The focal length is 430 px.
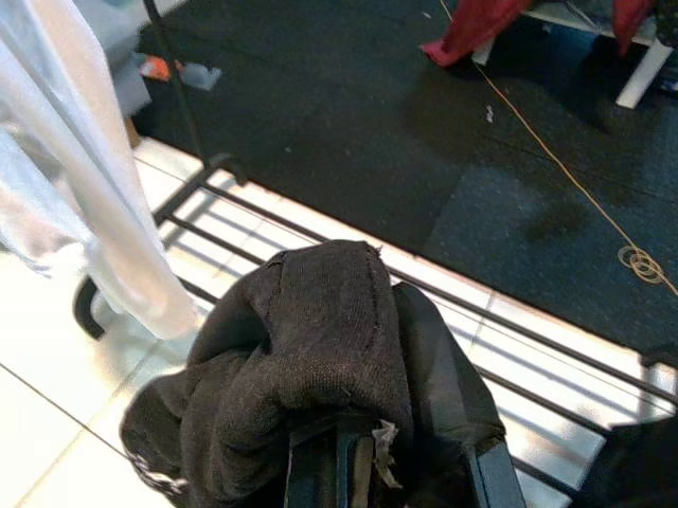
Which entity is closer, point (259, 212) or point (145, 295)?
point (145, 295)

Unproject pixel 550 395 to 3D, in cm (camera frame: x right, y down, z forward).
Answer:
(37.3, 25.6, 75.9)

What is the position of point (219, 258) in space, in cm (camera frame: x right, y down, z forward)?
(-25.2, 1.9, 92.2)

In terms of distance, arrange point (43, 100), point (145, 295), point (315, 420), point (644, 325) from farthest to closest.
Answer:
point (644, 325), point (145, 295), point (43, 100), point (315, 420)

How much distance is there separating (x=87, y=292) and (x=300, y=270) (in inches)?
32.41

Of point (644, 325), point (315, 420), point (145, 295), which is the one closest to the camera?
point (315, 420)

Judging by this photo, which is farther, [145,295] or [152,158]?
[152,158]

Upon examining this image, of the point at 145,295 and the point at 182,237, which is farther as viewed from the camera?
the point at 182,237

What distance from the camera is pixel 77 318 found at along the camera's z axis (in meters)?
0.785

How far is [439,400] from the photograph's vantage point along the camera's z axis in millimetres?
69

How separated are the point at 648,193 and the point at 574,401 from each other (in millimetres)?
576

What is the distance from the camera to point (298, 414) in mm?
70

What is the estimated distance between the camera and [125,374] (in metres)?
0.782

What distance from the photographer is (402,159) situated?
108.2 centimetres

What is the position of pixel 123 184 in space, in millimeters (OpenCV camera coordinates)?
(-235, -71, 474)

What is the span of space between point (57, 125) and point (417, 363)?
0.440m

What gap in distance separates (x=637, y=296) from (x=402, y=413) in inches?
39.38

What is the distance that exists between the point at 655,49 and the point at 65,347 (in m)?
1.481

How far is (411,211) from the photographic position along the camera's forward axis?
991mm

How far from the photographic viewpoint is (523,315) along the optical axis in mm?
849

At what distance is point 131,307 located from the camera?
21.81 inches

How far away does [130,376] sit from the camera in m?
0.779

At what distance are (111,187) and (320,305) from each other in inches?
18.00
